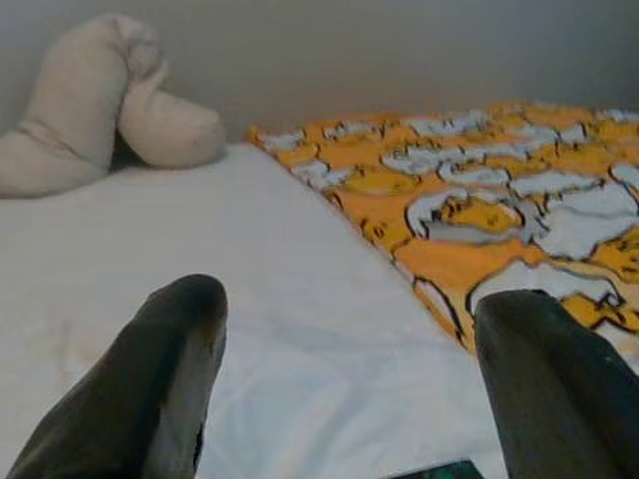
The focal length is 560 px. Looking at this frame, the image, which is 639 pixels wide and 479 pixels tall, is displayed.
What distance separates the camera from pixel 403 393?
0.419 meters

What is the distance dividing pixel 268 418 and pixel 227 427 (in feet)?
0.100

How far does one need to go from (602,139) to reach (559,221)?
0.428m

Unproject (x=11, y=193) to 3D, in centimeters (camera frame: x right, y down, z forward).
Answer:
(-53.8, -7.9, 95.5)

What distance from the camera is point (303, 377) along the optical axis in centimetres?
44.1

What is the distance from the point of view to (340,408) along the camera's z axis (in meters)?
0.407

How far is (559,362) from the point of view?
7.5 centimetres

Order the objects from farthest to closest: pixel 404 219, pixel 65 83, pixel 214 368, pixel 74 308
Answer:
pixel 65 83 > pixel 404 219 > pixel 74 308 > pixel 214 368

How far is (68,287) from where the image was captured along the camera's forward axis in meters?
0.632

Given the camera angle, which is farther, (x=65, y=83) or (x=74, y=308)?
(x=65, y=83)

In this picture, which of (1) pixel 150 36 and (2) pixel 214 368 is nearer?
(2) pixel 214 368

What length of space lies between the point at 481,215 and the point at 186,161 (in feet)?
1.925

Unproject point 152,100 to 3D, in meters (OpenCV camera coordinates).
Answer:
(-0.316, -0.264, 1.049)

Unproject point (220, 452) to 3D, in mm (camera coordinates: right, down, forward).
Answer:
(-66, 143, 367)

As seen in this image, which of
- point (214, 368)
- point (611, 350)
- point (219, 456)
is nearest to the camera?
point (611, 350)

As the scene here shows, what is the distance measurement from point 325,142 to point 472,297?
2.194 feet

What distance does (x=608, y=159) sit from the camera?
2.974ft

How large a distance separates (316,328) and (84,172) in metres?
0.696

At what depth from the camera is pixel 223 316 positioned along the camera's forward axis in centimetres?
10.3

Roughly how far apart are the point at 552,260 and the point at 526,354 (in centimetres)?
54.9

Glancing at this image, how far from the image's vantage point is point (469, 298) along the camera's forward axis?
0.530 meters

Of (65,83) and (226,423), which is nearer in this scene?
(226,423)

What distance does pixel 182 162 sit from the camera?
41.74 inches
